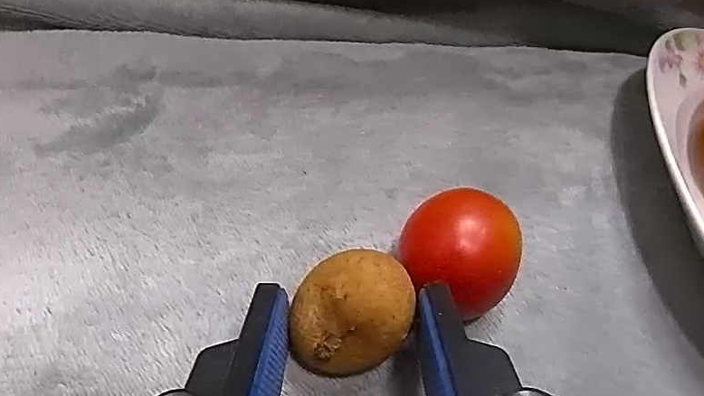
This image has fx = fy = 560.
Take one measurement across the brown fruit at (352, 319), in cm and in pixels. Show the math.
Physical size ≈ 2.7 cm
Edge pixels: (352, 249), (352, 372)
Size in pixels = 372 - 249 = 123 px
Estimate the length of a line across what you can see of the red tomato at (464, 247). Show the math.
Physical size ≈ 3.0 cm
Edge pixels: (412, 213), (513, 280)
Size in pixels = sqrt((513 - 412)^2 + (280 - 213)^2) = 121 px
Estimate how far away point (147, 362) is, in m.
0.112
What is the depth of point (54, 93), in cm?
14.7
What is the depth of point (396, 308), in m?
0.113
